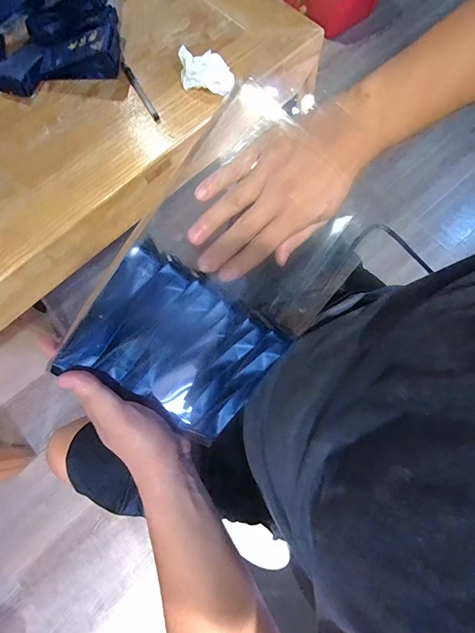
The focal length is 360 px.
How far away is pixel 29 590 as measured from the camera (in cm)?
102.8

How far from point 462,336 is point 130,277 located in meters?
0.24

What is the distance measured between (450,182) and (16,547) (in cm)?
192.2

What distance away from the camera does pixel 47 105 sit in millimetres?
580

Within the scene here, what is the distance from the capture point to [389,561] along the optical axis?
0.20 metres

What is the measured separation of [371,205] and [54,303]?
1.19m

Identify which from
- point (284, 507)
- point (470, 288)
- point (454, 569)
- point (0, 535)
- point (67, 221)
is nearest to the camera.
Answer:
point (454, 569)

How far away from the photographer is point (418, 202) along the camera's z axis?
135.8cm

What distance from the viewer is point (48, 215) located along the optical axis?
1.750ft

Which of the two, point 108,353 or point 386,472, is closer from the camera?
point 386,472

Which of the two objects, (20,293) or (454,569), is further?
(20,293)

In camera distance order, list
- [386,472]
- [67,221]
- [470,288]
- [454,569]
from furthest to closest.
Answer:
[67,221] > [470,288] > [386,472] > [454,569]

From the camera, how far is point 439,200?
4.465 feet

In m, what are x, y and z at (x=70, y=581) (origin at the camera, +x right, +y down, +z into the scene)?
(-0.466, 0.739, 1.006)

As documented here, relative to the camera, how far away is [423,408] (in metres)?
0.23

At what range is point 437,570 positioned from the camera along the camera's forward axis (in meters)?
0.17

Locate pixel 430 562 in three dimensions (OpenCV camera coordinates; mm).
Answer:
(95, 121, 177)

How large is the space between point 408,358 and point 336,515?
0.405 feet

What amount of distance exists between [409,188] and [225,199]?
1318 millimetres

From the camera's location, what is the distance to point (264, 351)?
333mm

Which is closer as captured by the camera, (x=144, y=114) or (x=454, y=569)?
(x=454, y=569)

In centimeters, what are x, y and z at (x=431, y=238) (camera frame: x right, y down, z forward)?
(70.7, -28.6, 131.3)

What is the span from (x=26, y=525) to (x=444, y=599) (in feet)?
4.14
